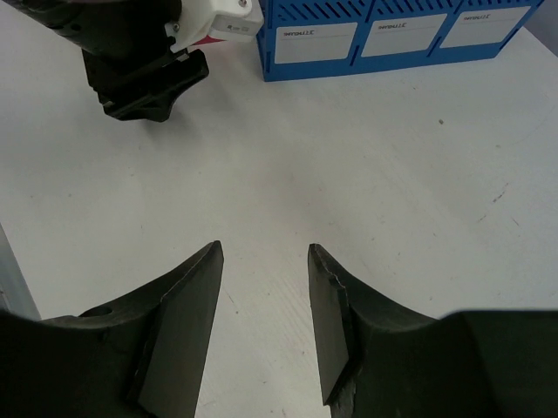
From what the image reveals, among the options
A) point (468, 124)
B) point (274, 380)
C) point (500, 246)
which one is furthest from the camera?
point (468, 124)

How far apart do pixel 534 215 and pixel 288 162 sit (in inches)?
11.24

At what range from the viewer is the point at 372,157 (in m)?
0.39

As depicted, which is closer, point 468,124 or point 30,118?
point 30,118

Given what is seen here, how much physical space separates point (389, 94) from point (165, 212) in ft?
1.00

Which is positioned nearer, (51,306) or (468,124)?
(51,306)

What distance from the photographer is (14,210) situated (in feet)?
1.13

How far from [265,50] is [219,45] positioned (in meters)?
0.09

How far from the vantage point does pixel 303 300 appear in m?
0.33

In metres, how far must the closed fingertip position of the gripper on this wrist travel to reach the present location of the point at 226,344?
0.20

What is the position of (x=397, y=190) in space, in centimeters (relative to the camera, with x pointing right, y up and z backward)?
(13.2, 2.7, -38.1)

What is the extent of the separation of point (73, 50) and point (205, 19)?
0.909 ft

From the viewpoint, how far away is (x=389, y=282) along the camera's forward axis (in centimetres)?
34.5

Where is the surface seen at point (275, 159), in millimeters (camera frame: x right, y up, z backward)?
(-4, 61, -383)

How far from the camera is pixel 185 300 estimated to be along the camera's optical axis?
0.304 feet

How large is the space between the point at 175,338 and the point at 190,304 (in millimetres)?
14

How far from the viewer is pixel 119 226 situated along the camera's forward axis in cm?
34.5

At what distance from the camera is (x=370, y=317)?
0.07 meters

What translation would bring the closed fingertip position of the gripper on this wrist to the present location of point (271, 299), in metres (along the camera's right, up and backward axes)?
(-0.001, -0.066, -0.182)

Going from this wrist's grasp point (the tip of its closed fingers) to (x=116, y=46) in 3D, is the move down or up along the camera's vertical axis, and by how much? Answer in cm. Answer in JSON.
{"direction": "up", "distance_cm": 14.0}

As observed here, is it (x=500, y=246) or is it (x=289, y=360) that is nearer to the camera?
(x=289, y=360)

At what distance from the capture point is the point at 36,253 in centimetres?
33.1

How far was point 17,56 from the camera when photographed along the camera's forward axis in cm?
40.7

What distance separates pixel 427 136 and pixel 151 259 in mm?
342

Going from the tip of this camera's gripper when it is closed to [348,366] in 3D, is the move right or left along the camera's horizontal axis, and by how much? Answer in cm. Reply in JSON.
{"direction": "right", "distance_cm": 2.0}

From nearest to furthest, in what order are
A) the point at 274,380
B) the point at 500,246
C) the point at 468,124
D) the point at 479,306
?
the point at 274,380, the point at 479,306, the point at 500,246, the point at 468,124

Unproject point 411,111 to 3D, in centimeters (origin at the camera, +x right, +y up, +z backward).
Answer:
(16.4, 12.7, -41.9)
